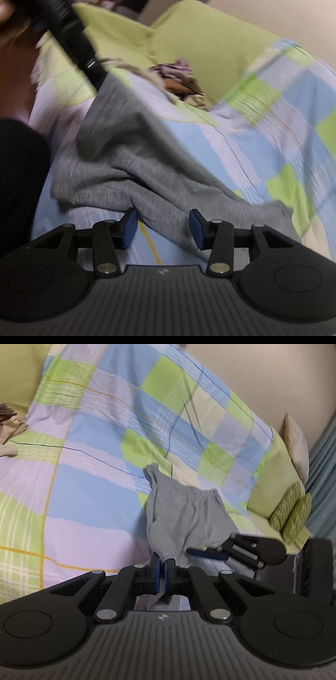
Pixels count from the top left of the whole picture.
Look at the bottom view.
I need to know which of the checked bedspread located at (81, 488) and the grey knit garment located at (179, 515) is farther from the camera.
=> The grey knit garment, by depth.
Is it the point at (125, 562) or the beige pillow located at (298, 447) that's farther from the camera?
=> The beige pillow located at (298, 447) lies farther out.
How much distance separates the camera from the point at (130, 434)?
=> Its depth is about 54 cm.
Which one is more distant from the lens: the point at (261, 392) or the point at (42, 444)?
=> That's the point at (261, 392).
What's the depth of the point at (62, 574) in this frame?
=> Roughly 15 cm from the viewpoint.
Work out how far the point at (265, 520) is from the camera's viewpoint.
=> Somewhere near 119 cm.
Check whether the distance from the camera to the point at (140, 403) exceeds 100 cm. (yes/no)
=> No
